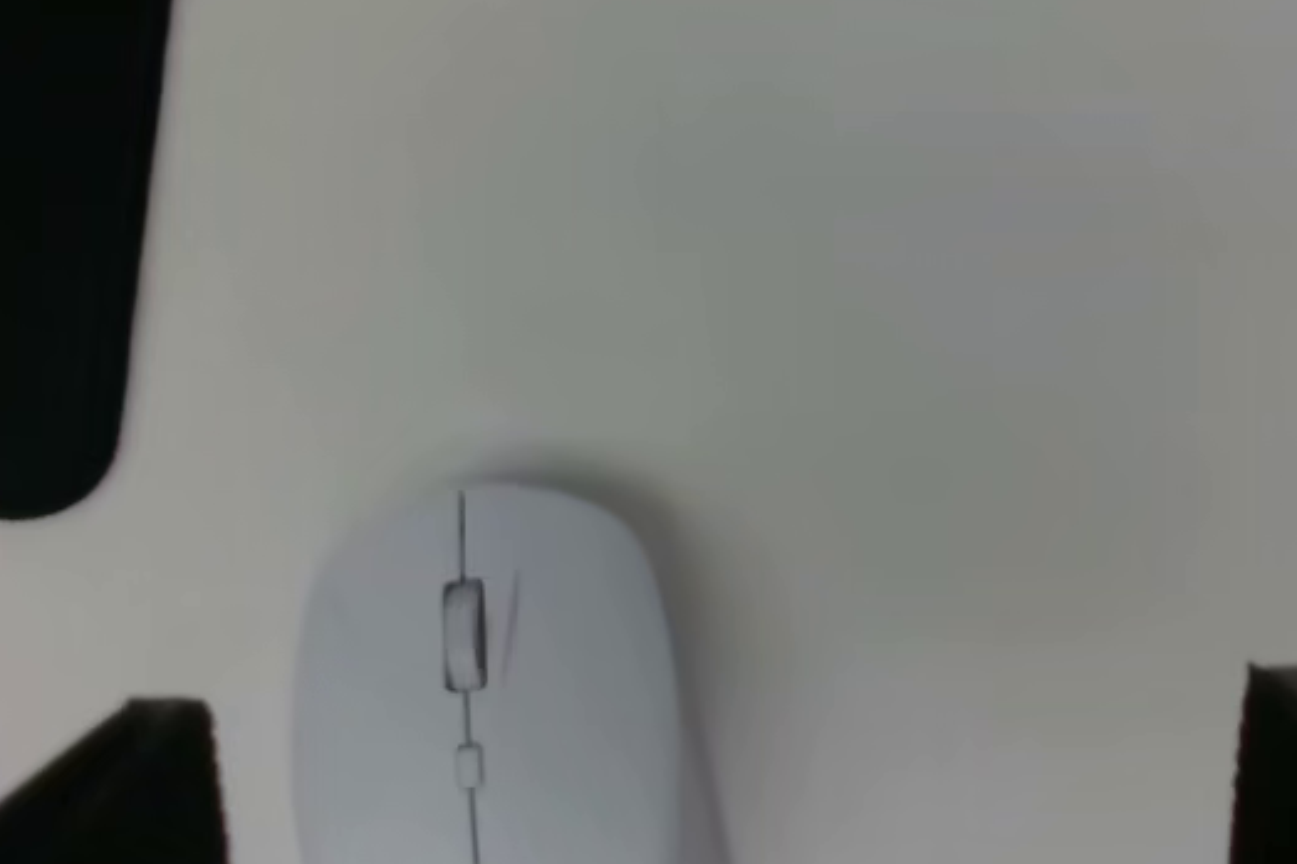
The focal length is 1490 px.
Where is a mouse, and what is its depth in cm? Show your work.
Location: (488, 719)
Opposite edges: (293, 722), (689, 722)
Apparent size = 689 - 293 = 396 px
Real size: about 6.2 cm
Depth = focal length * real size / apparent size = 1490 * 6.2 / 396 = 23.3 cm
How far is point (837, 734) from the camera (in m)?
0.243
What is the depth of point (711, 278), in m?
0.245
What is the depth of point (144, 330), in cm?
25.8
